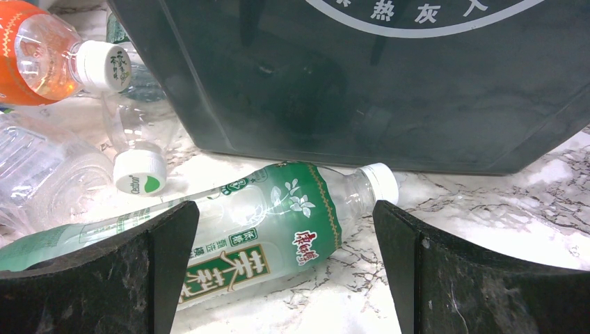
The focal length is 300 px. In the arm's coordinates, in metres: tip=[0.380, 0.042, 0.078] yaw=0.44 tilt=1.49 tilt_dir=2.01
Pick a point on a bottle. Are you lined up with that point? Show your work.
Bottle: at (54, 64)
Where the gripper would land if lowered vertically: (284, 214)
Error right in the picture ≈ -0.147 m
Error up in the picture ≈ 0.097 m
Picture right, in the arm's axes = (cos(yaw), sin(yaw)) = (cos(0.44), sin(0.44)) = (0.905, 0.426)
Picture up, in the arm's axes = (-sin(yaw), cos(yaw)) = (-0.426, 0.905)
Move = error right * picture right + error up * picture up = -0.147 * (0.905, 0.426) + 0.097 * (-0.426, 0.905) = (-0.174, 0.025) m
Goal = tip + move = (0.380, 0.042) + (-0.174, 0.025) = (0.206, 0.067) m
Distance to move = sqrt((-0.174)^2 + 0.025^2) = 0.176 m
Lined up (within 0.02 m)? 0.176 >= 0.02, so no
